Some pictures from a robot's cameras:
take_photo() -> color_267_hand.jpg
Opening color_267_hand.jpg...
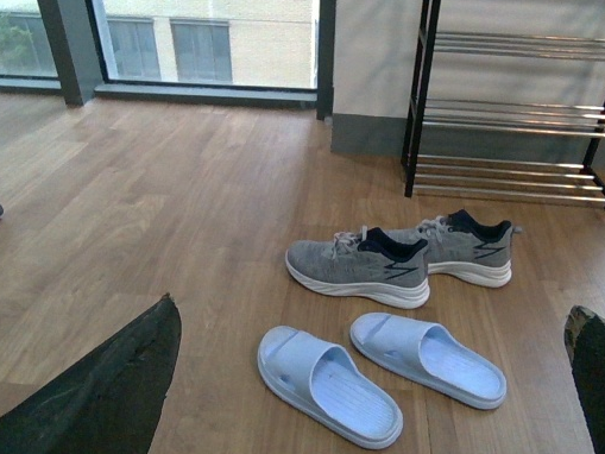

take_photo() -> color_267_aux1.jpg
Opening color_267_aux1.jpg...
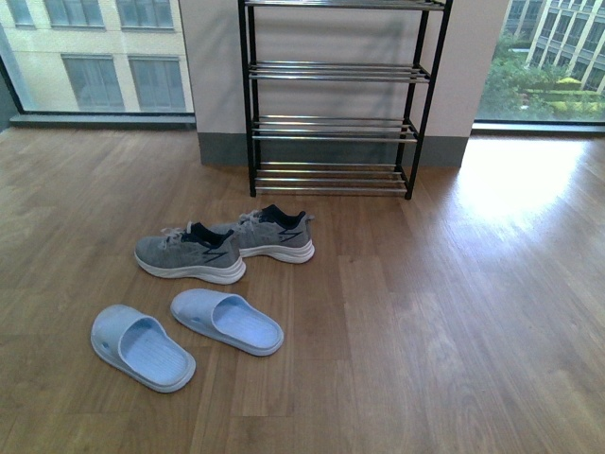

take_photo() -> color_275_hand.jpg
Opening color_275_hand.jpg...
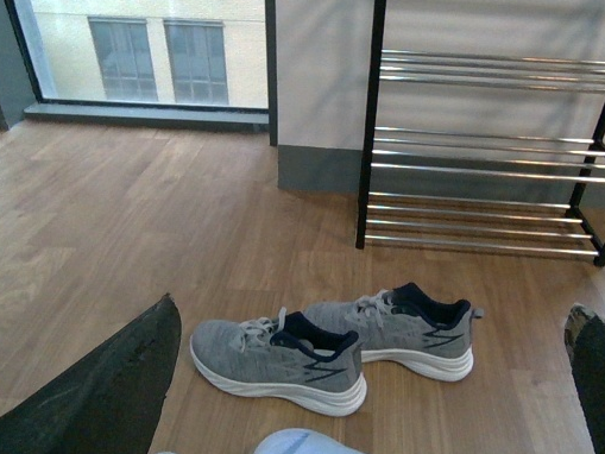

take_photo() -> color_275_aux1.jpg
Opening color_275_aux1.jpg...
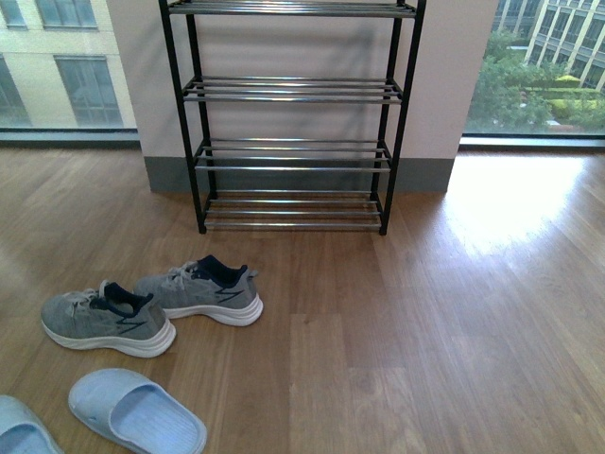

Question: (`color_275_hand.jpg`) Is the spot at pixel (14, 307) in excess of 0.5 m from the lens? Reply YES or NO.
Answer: YES

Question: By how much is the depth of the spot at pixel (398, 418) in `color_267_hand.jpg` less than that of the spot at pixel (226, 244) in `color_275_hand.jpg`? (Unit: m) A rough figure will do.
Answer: 0.36 m

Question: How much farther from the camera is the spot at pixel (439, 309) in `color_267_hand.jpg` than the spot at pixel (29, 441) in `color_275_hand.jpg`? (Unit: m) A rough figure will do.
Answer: 0.73 m

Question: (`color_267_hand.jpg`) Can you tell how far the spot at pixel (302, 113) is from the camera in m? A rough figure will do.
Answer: 1.62 m

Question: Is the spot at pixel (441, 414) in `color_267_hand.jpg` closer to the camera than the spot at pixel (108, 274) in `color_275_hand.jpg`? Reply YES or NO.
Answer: YES

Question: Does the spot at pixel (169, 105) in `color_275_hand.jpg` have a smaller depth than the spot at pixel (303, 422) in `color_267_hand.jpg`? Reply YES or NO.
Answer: NO

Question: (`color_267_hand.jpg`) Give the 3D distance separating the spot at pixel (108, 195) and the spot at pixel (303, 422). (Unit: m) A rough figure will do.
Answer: 0.76 m

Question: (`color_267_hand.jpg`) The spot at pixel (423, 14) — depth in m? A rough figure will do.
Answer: 1.04 m

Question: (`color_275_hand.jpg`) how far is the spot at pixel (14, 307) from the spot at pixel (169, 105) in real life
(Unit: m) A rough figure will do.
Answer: 1.08 m

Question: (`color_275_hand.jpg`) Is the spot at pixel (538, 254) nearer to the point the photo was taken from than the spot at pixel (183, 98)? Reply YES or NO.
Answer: YES

